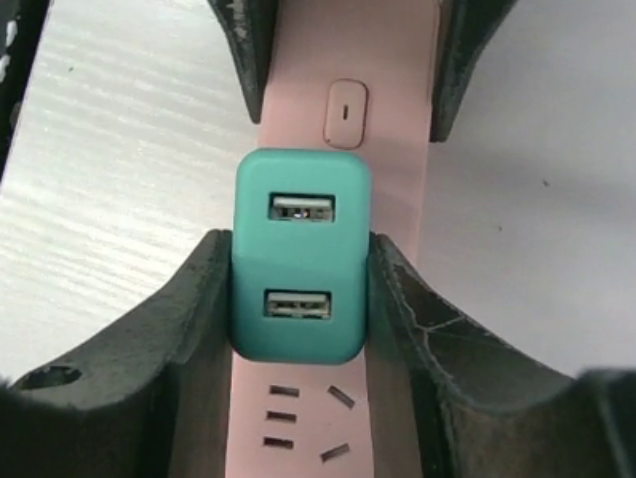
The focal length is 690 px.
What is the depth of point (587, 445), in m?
0.04
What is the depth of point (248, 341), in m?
0.13
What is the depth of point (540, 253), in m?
0.22
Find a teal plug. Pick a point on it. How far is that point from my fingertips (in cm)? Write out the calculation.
Where the fingertips would meet: pixel (299, 245), depth ≈ 15.0 cm
Teal plug: pixel (302, 189), depth ≈ 12.7 cm
Forward = object depth - fingertip depth = 12.7 - 15.0 = -2.3 cm
Right of the fingertips ≈ 0.1 cm
Down from the fingertips ≈ -1.3 cm
Distance = sqrt(forward^2 + right^2 + down^2) = sqrt((-2.3)^2 + 0.1^2 + (-1.3)^2) = 2.6 cm
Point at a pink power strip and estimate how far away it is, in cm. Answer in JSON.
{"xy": [353, 48], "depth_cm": 18.1}
